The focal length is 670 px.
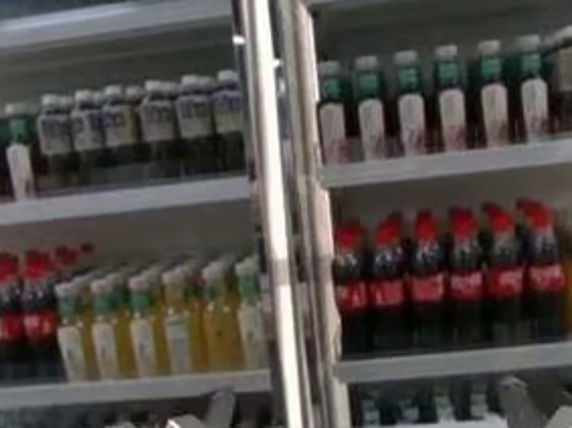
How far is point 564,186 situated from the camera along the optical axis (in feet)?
4.73

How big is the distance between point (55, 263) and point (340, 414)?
27.44 inches

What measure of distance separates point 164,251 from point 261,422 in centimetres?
47.0

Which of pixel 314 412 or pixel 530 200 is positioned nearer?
pixel 314 412

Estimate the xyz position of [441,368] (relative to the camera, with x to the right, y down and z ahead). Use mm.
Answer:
(279, 276, 1165)

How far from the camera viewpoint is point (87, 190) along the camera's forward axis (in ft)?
4.47

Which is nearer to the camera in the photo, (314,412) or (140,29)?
(314,412)

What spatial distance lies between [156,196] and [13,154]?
0.32 m

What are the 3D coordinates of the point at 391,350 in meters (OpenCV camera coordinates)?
(0.196, 0.252, 1.217)

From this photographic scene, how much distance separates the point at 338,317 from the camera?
4.040 feet

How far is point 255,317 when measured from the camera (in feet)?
4.12

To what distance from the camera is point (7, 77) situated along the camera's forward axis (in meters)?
1.68

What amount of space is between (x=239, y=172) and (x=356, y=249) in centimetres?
26.9

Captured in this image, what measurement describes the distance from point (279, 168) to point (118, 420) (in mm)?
755

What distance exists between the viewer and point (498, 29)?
1.46 meters

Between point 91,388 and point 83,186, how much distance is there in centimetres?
39.3

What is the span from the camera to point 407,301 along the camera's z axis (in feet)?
3.98

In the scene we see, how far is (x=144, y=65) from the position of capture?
157.6 cm

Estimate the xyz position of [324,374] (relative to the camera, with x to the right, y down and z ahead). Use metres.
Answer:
(0.071, 0.290, 1.194)

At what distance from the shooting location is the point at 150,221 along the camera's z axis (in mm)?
1609
